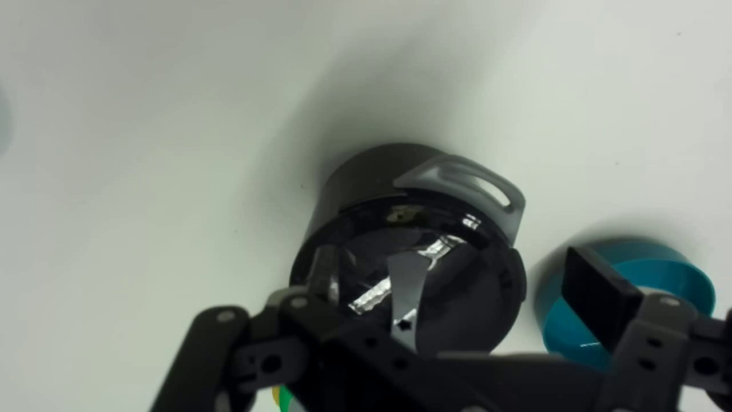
Give a pixel on a knob, and its distance along the optical axis in inches.
=> (408,281), 7.3 inches
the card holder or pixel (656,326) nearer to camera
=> Not in the image.
What is the true 3D distance from pixel (372,96) to pixel (630,134)? I need it in inches.
=> ~6.2 inches.
